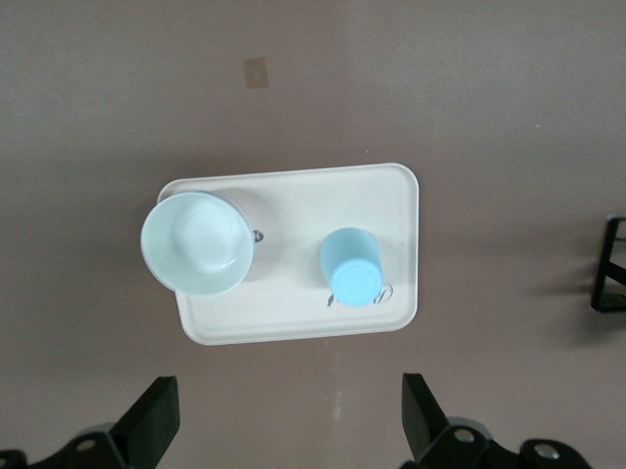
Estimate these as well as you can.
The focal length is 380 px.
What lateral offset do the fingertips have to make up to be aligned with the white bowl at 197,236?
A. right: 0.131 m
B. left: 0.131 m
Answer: B
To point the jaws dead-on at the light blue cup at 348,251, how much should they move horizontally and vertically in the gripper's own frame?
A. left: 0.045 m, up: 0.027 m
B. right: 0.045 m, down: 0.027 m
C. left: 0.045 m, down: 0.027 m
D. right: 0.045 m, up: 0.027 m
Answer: D
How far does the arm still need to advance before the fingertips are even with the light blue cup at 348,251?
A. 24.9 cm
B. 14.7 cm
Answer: A
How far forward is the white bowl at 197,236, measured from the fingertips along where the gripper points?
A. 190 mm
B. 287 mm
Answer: B
